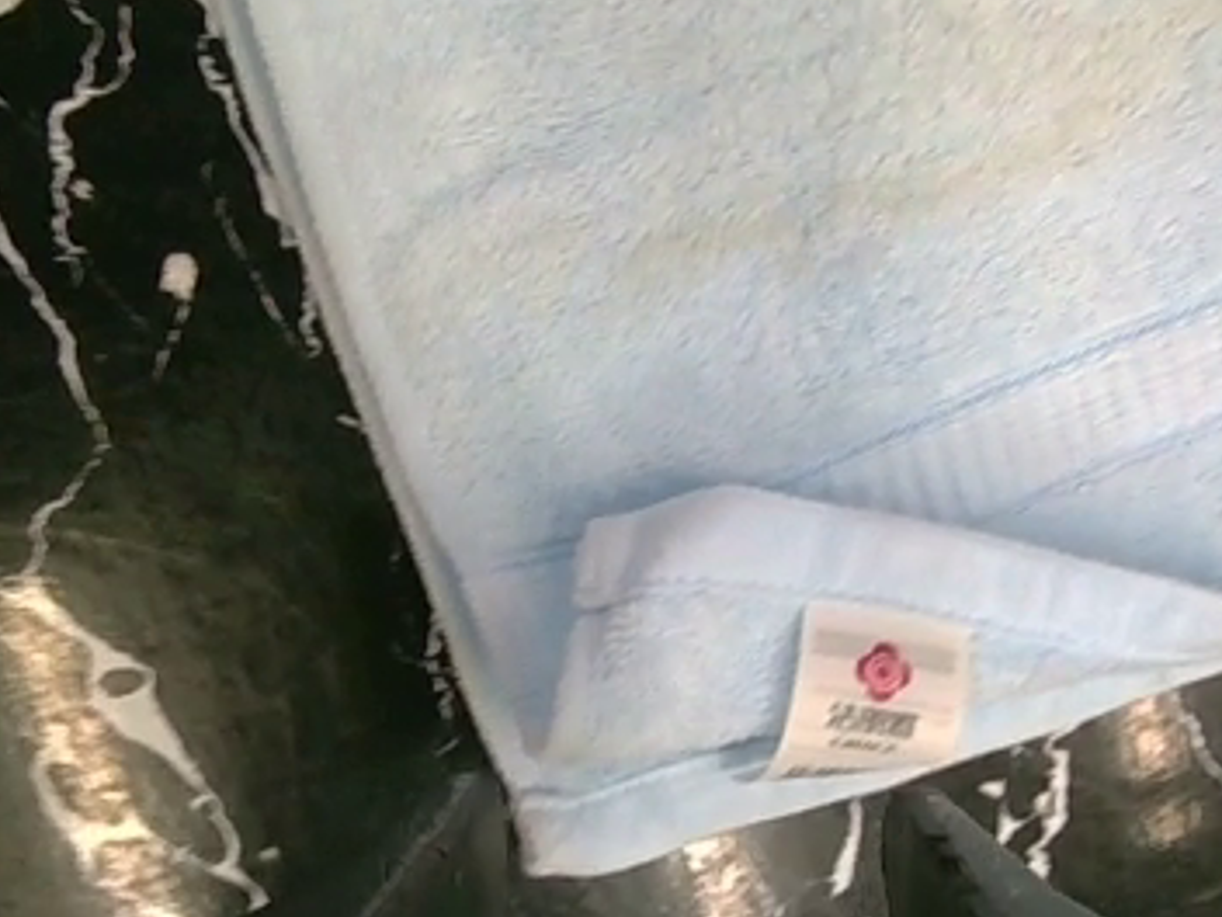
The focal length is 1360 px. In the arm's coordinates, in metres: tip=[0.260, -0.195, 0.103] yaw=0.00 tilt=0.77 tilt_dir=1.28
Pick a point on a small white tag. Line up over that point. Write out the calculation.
Small white tag: pixel (880, 699)
Where the gripper would land: (583, 715)
Error right in the picture ~ 0.049 m
Error up in the picture ~ 0.002 m
Picture right, in the arm's axes = (cos(yaw), sin(yaw)) = (cos(0.00), sin(0.00)) = (1.000, 0.000)
Picture up, in the arm's axes = (-sin(yaw), cos(yaw)) = (0.000, 1.000)
Move = error right * picture right + error up * picture up = 0.049 * (1.000, 0.000) + 0.002 * (0.000, 1.000) = (0.049, 0.002) m
Target = tip + move = (0.260, -0.195) + (0.049, 0.002) = (0.309, -0.193) m
Distance to move = sqrt(0.049**2 + 0.002**2) = 0.049 m
Lined up to begin with (within 0.02 m)? 0.049 >= 0.02, so no
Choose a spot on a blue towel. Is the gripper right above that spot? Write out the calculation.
Blue towel: pixel (1178, 241)
Where the gripper would land: (583, 715)
Error right in the picture ~ 0.113 m
Error up in the picture ~ 0.082 m
Picture right, in the arm's axes = (cos(yaw), sin(yaw)) = (cos(0.00), sin(0.00)) = (1.000, 0.000)
Picture up, in the arm's axes = (-sin(yaw), cos(yaw)) = (0.000, 1.000)
Move = error right * picture right + error up * picture up = 0.113 * (1.000, 0.000) + 0.082 * (0.000, 1.000) = (0.113, 0.082) m
Target = tip + move = (0.260, -0.195) + (0.113, 0.082) = (0.373, -0.113) m
Distance to move = sqrt(0.113**2 + 0.082**2) = 0.140 m
Lined up (within 0.02 m)? 0.140 >= 0.02, so no
